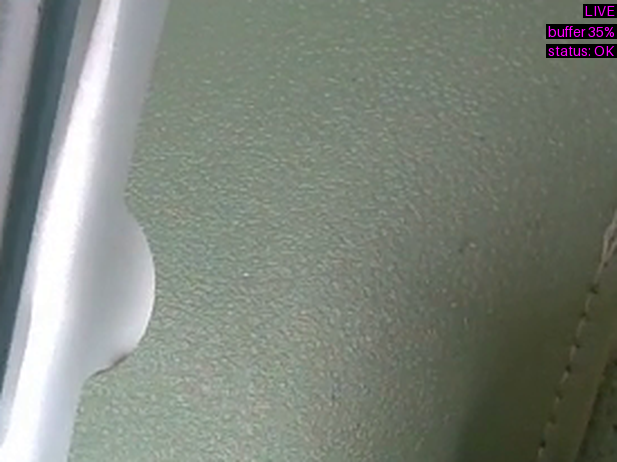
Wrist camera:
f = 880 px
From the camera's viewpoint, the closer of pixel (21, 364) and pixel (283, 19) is pixel (283, 19).
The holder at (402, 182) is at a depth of 10 centimeters.
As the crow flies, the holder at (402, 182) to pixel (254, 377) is 3 centimeters.
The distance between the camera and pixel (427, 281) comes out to 10 centimeters.
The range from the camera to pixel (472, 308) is 9 centimeters.
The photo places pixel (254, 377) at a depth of 11 centimeters.
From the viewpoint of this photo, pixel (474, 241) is 9 centimeters away.
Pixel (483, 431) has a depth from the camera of 10 centimeters.
